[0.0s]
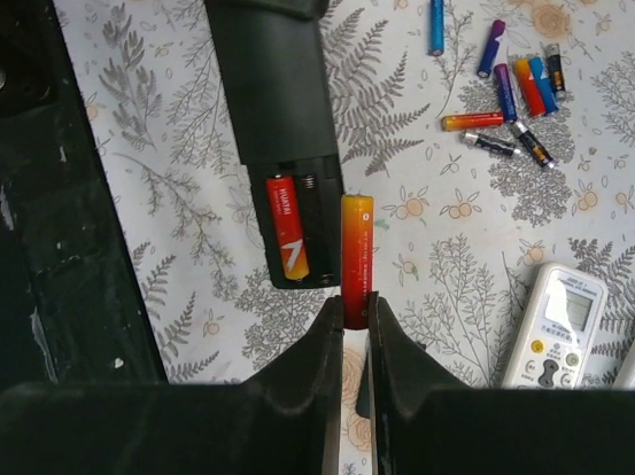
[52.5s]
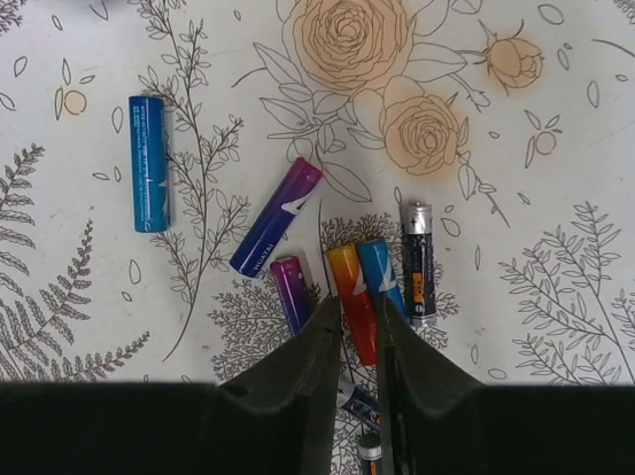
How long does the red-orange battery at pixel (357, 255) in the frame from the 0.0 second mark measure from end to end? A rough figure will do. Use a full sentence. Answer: The longest side of the red-orange battery at pixel (357, 255) in the frame from the 0.0 second mark is approximately 42 mm.
